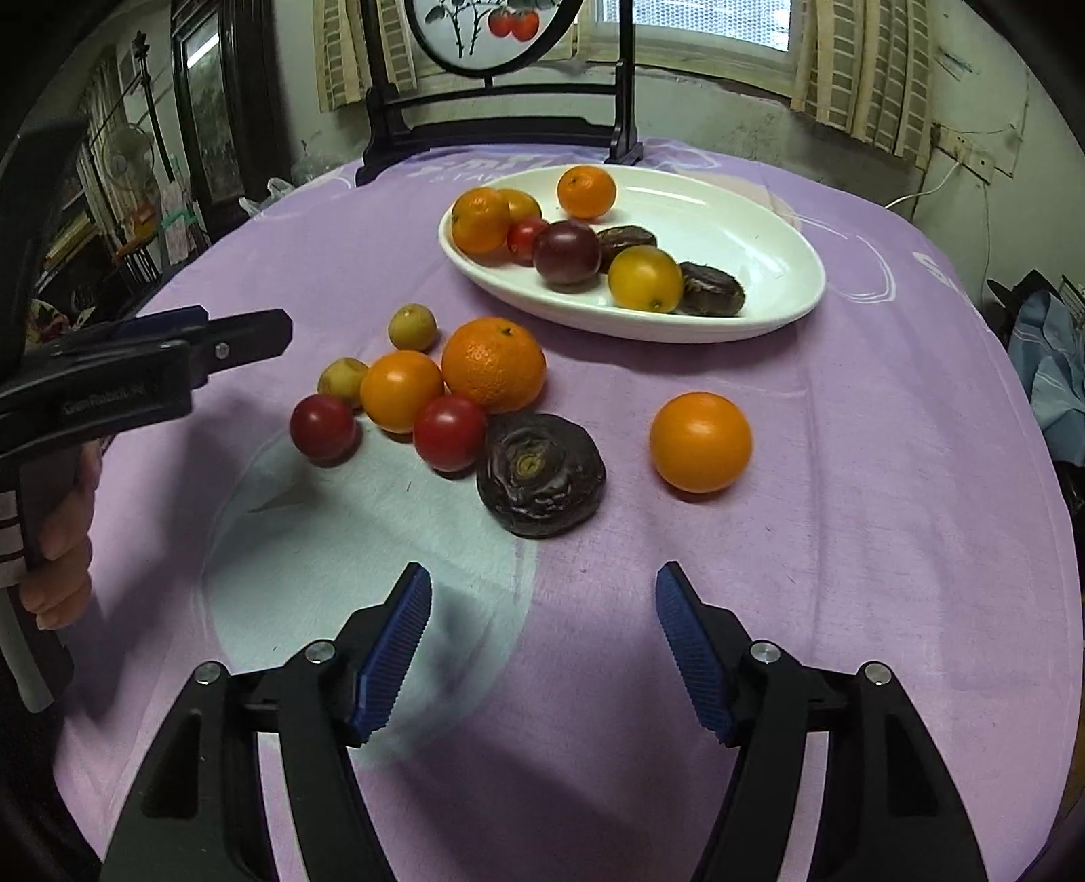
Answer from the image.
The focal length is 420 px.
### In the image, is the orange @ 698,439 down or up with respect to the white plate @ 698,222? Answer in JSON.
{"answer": "down"}

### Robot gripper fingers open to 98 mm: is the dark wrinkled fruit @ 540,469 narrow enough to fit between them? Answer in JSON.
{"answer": true}

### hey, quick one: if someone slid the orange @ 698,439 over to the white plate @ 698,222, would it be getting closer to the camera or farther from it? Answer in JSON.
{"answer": "farther"}

